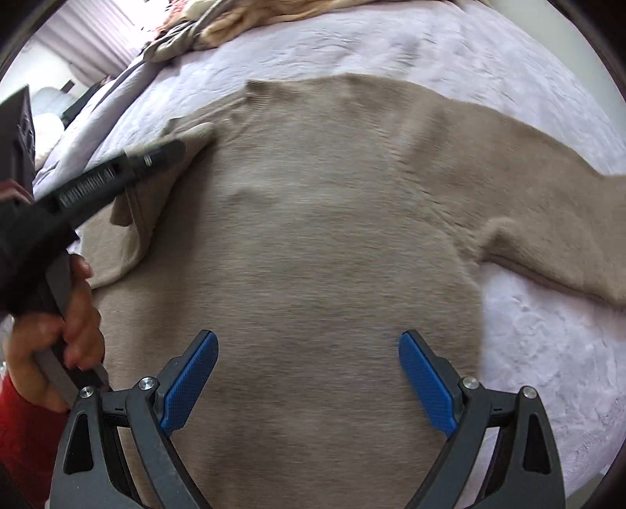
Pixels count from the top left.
[INFO] pixel (348, 201) depth from viewpoint: 15.4cm.
[INFO] foreground pick, pixel (110, 341) vs pixel (226, 285): Pixel (226, 285).
[INFO] depth of pixel (158, 257): 19.3cm.
[INFO] pixel (320, 244) depth estimate: 15.1cm.
[INFO] measured depth of pixel (276, 185): 17.5cm.
